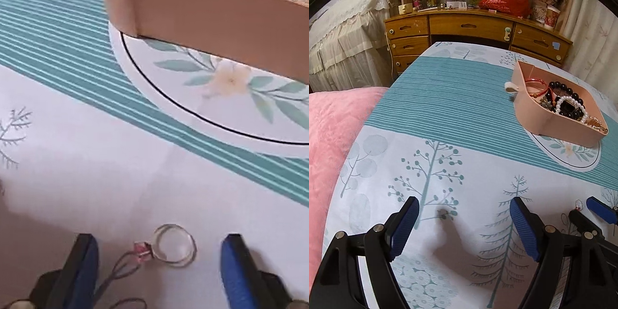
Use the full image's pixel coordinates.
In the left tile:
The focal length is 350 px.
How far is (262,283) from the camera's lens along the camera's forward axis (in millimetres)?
90

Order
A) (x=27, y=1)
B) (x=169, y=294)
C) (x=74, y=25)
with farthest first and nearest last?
(x=27, y=1) → (x=74, y=25) → (x=169, y=294)

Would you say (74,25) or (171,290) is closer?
(171,290)

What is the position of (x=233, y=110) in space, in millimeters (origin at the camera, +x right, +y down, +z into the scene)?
(37, -21, 162)

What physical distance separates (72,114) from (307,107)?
11.6 centimetres

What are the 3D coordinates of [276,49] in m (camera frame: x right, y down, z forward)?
(0.059, -0.051, 0.158)

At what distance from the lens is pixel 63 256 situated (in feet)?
0.441

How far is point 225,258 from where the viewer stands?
11.5 centimetres

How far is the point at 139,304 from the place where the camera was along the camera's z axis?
0.403 ft

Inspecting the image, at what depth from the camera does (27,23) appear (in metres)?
0.212

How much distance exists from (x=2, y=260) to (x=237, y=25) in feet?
0.496

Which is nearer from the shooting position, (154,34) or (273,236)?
(273,236)

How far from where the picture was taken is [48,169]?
15.5 cm

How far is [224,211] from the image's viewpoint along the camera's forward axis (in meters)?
0.139

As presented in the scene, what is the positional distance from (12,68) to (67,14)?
0.173ft

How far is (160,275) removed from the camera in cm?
12.8

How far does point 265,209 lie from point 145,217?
0.162 ft
